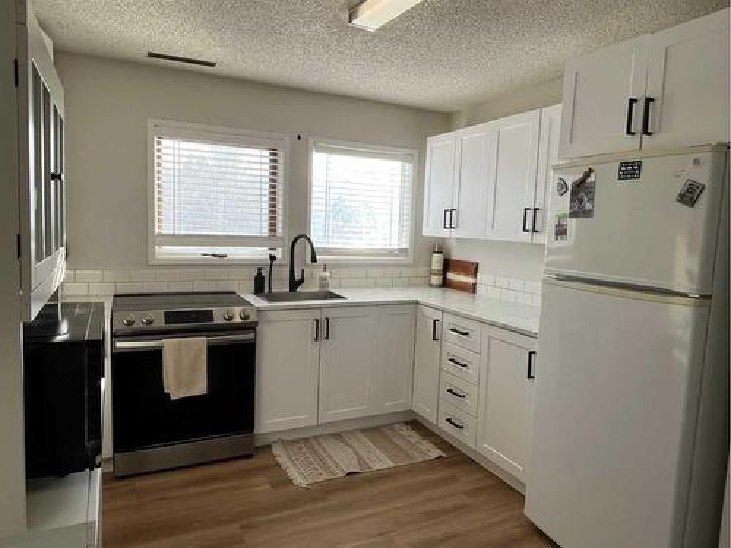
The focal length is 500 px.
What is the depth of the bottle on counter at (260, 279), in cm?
356.4
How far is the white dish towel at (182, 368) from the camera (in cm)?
277.7
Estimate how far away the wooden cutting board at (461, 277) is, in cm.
409.8
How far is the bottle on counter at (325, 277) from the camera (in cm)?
377.3
